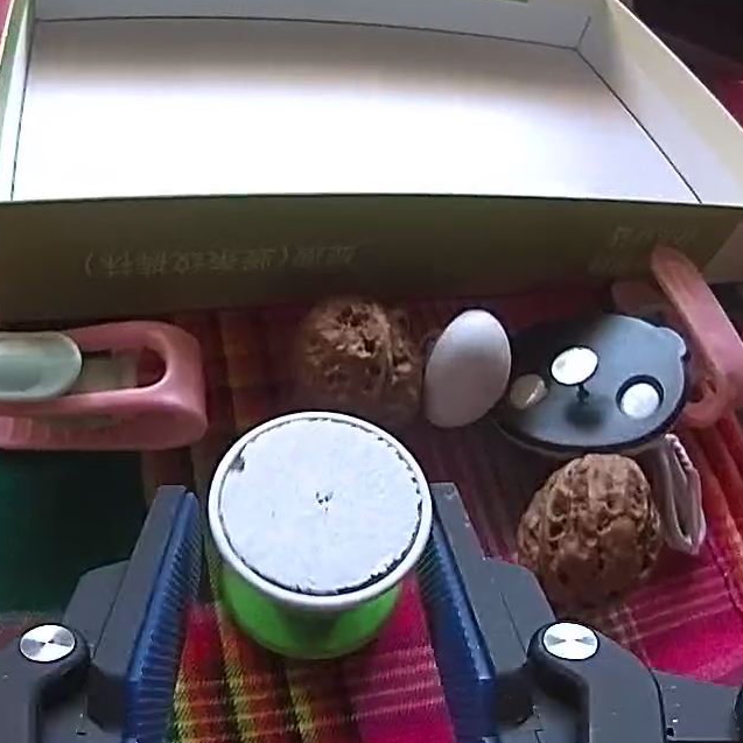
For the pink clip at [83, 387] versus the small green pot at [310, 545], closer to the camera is the small green pot.
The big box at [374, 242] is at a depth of 6 inches.
